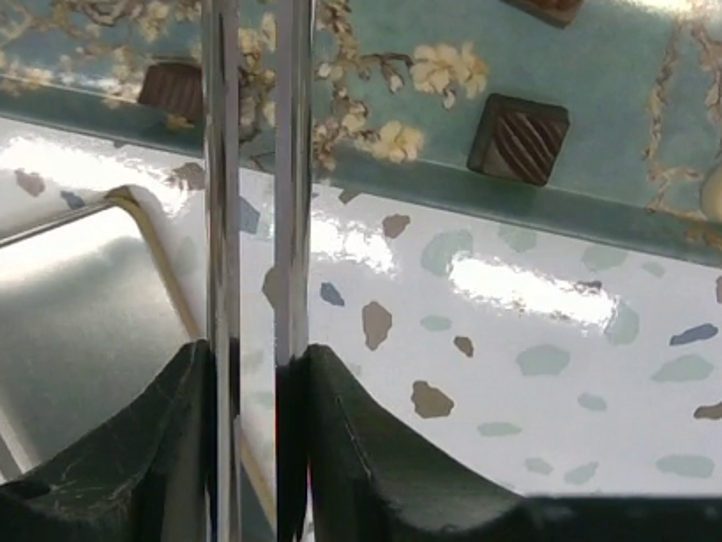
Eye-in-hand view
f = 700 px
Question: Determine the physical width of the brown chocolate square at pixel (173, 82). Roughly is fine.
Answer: 2 cm.

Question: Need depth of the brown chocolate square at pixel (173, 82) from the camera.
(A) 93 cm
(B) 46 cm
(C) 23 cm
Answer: C

